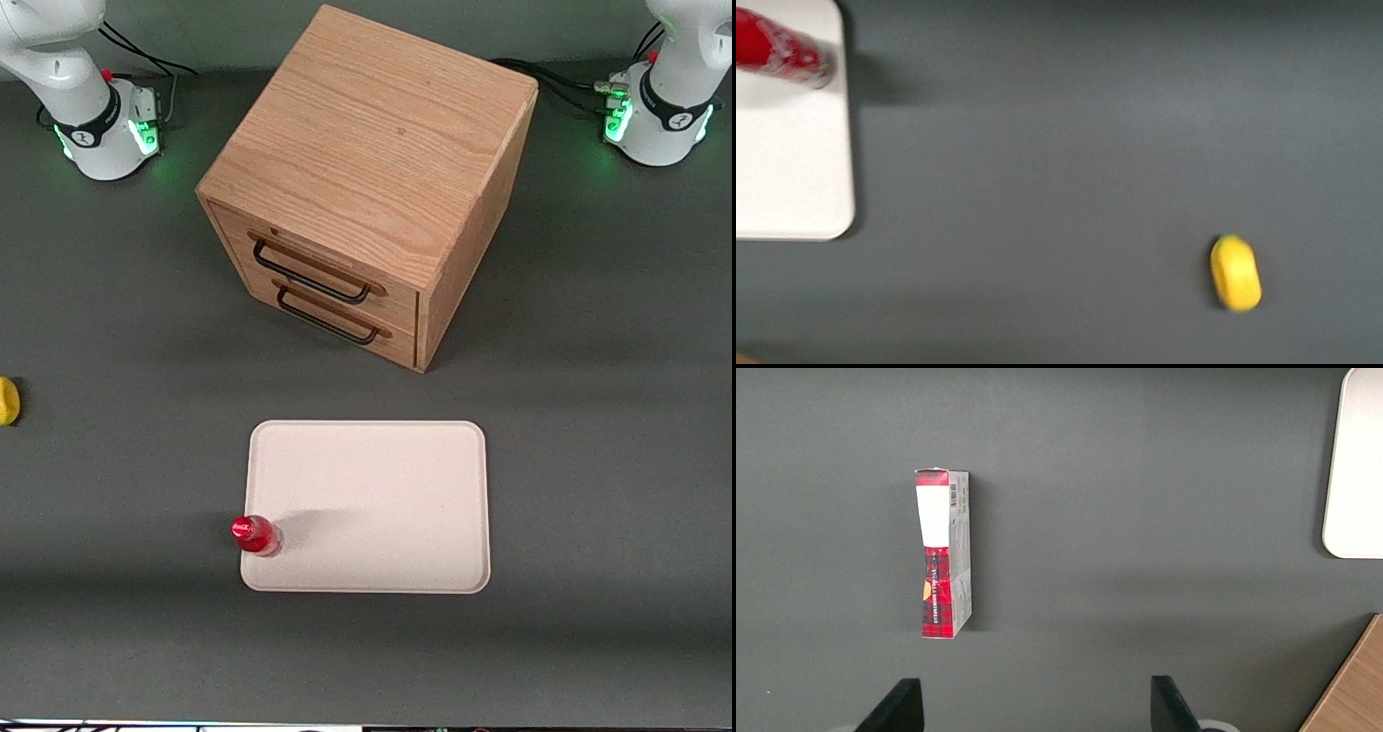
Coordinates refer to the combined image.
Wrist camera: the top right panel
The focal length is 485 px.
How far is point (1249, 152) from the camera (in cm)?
53.9
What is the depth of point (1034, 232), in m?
0.550
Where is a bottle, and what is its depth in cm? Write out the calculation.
Position in the image: (755, 42)
Edge pixels: (744, 70), (766, 18)
Span in the image = sqrt((766 - 744)^2 + (70 - 18)^2) = 56 px
Physical span ≈ 4.9 cm
Depth = focal length * physical span / span in the image = 485 * 4.9 / 56 = 42.4 cm
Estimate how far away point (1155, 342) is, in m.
0.575
